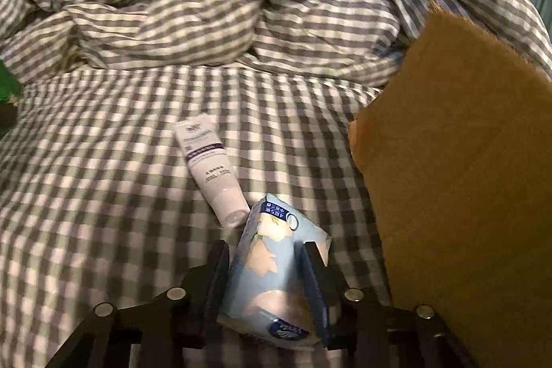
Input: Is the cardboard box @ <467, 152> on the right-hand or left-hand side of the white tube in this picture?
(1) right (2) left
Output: (1) right
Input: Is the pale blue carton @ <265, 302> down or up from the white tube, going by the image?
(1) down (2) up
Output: (1) down
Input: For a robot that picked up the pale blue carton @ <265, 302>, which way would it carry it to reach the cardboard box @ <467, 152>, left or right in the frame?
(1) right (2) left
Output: (1) right
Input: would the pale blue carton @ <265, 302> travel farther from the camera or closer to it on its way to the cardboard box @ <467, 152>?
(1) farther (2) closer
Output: (2) closer
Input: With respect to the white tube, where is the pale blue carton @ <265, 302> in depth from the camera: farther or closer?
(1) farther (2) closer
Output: (2) closer
